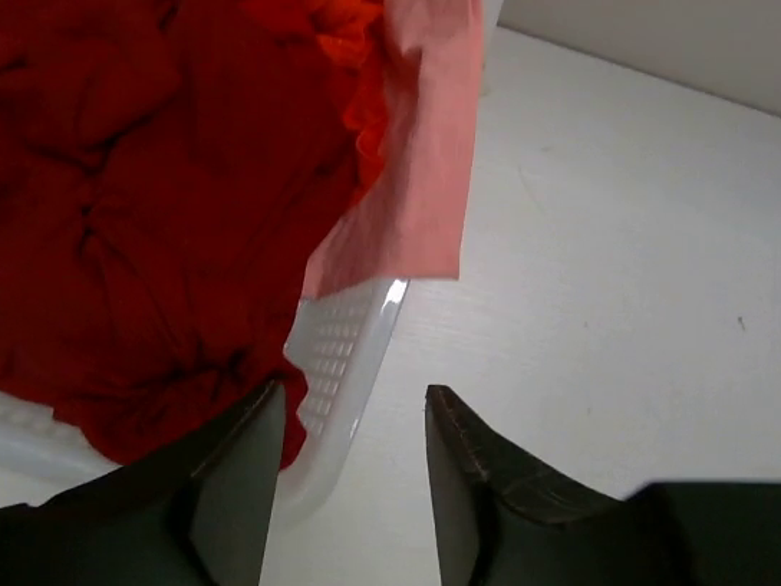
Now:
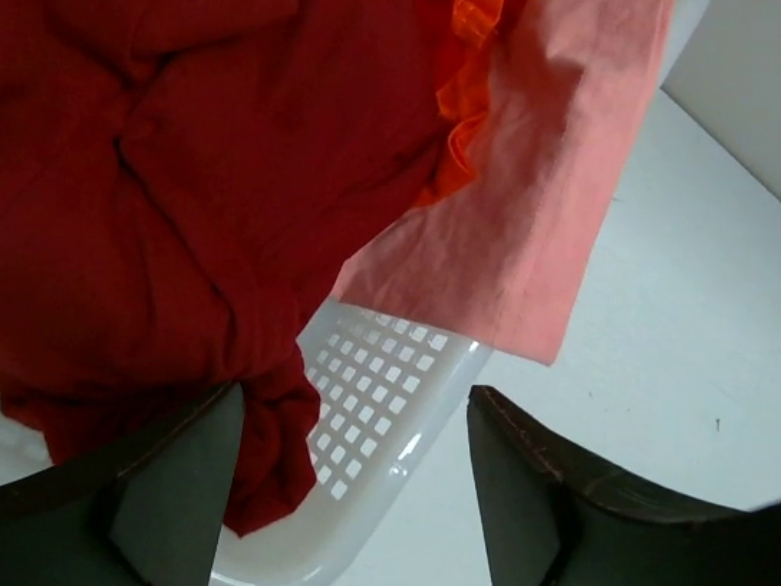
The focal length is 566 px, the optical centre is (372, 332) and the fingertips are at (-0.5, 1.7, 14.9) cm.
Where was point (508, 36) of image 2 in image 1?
[388, 54]
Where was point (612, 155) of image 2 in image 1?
[461, 102]
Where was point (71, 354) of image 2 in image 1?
[85, 362]
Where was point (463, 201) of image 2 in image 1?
[379, 185]
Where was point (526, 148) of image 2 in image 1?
[406, 125]
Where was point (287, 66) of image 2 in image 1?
[197, 126]
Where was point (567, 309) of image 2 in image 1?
[458, 230]
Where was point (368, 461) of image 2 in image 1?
[335, 399]
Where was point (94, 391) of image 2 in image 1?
[106, 386]
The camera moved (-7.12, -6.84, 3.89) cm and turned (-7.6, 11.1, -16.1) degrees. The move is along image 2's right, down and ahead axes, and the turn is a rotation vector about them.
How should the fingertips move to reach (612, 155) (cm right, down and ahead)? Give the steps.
Same point in image 1: (461, 102)
Lens distortion: small
With the camera's turn undone = (461, 102) rotated by (7.6, -11.1, 16.1) degrees = (427, 37)
Disparity in x = 427 − 612 = -185 px
Pixels from centre = 427 − 372 = 55 px
Depth = (focal length × move right − pixels from centre × move ahead) / disparity = (566 × (-7.12) − 55 × 3.89) / (-185) = (-4029.92 − 213.95) / (-185) = -4243.87 / (-185) = 22.9 cm
Right of the camera = (x − centre x) × depth / focal length = (612 − 372) × 22.9 / 566 = 9.7 cm
Down from the camera = (y − centre y) × depth / focal length = (155 − 332) × 22.9 / 566 = -7.2 cm
Offset = (right, down, depth) − fingertips = (9.7, -7.2, 22.9) − (-0.5, 1.7, 14.9) = (10.2, -8.9, 8.0) cm
Between the fingers? no
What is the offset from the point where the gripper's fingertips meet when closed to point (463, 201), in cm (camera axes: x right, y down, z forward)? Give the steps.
Same point in image 1: (379, 185)
Lens distortion: small
With the camera's turn undone = (379, 185) rotated by (7.6, -11.1, 16.1) degrees = (321, 93)
Disparity in x = 321 − 463 = -142 px
Pixels from centre = 321 − 372 = -51 px
Depth = (focal length × move right − pixels from centre × move ahead) / disparity = (566 × (-7.12) − (-51) × 3.89) / (-142) = (-4029.92 − (-198.39)) / (-142) = -3831.53 / (-142) = 27.0 cm
Right of the camera = (x − centre x) × depth / focal length = (463 − 372) × 27.0 / 566 = 4.3 cm
Down from the camera = (y − centre y) × depth / focal length = (201 − 332) × 27.0 / 566 = -6.2 cm
Offset = (right, down, depth) − fingertips = (4.3, -6.2, 27.0) − (-0.5, 1.7, 14.9) = (4.8, -7.9, 12.1) cm
Between the fingers? no
